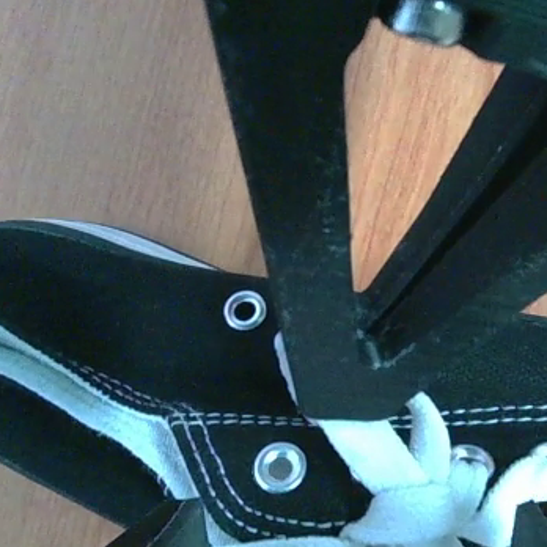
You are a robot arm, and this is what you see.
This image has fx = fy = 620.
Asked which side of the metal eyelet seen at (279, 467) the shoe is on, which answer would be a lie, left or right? right
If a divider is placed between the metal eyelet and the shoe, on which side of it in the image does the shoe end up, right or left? left
